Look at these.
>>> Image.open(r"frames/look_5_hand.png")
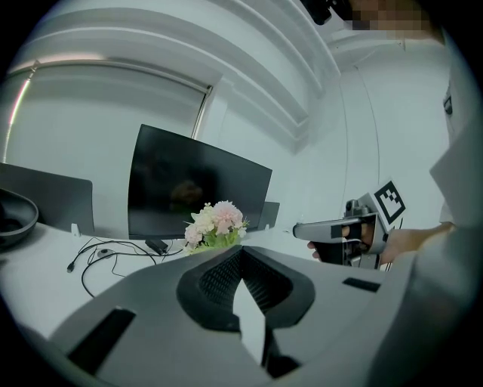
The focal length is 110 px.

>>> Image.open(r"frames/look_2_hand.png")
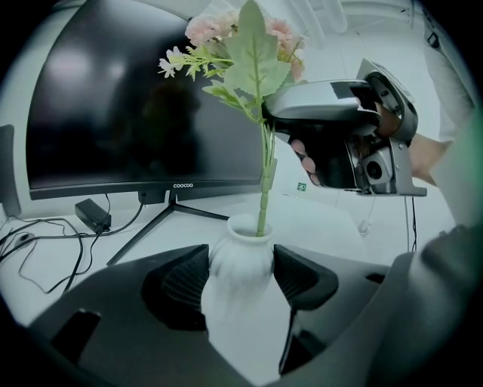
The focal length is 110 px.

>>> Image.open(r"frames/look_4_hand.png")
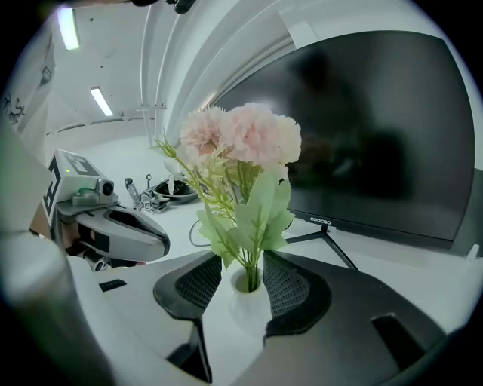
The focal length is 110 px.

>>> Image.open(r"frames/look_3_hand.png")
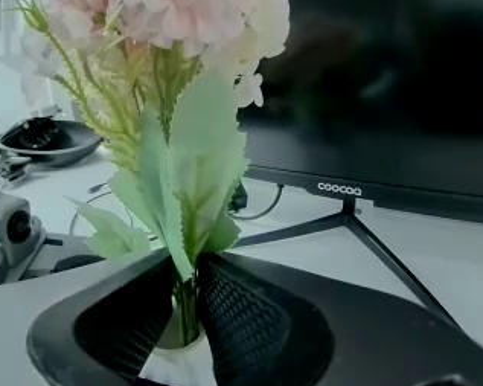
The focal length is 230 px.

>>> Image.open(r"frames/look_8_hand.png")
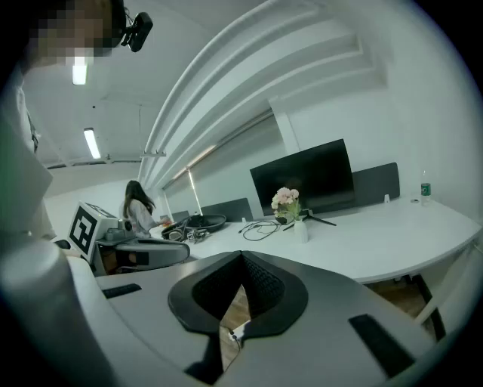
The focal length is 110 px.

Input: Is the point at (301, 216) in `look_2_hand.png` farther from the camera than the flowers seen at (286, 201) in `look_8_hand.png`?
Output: no
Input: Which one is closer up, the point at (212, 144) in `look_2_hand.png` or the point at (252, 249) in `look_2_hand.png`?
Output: the point at (252, 249) in `look_2_hand.png`
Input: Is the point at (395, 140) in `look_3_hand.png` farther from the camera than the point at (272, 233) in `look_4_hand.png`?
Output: yes
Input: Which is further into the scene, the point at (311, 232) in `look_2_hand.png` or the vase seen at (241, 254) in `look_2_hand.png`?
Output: the point at (311, 232) in `look_2_hand.png`
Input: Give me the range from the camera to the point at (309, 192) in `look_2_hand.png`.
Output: about 85.5 centimeters
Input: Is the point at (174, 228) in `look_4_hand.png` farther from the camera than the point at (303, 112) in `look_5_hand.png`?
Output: no
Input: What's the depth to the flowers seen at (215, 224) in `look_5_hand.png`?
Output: about 24.1 centimeters
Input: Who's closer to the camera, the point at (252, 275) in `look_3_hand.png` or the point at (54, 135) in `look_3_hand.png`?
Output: the point at (252, 275) in `look_3_hand.png`
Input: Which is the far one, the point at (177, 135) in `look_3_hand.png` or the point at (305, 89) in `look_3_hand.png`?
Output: the point at (305, 89) in `look_3_hand.png`
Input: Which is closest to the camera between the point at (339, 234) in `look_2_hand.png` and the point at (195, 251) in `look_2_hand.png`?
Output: the point at (195, 251) in `look_2_hand.png`
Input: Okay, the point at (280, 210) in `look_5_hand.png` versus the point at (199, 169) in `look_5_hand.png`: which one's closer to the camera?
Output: the point at (199, 169) in `look_5_hand.png`
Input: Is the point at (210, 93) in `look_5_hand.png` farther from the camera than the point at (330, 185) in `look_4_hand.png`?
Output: yes
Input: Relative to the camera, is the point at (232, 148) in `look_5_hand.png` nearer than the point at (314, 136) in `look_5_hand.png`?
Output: yes
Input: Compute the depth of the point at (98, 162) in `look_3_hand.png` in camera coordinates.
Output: about 69.2 centimeters
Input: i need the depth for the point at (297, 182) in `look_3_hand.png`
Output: about 26.4 centimeters
